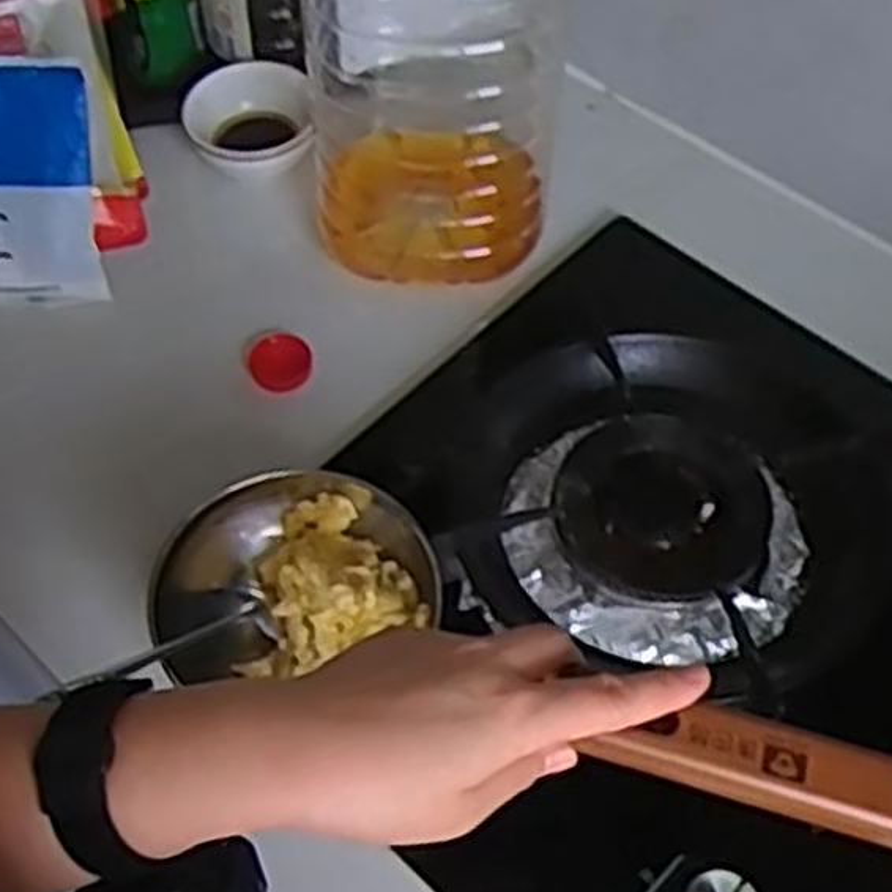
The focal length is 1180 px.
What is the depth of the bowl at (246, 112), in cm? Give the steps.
Opposite edges: (180, 119), (311, 119)
Real size ≈ 9.8 cm
Apparent size = 311 − 180 = 131 px
Depth = focal length × real size / apparent size = 1180 × 9.8 / 131 = 88.3 cm
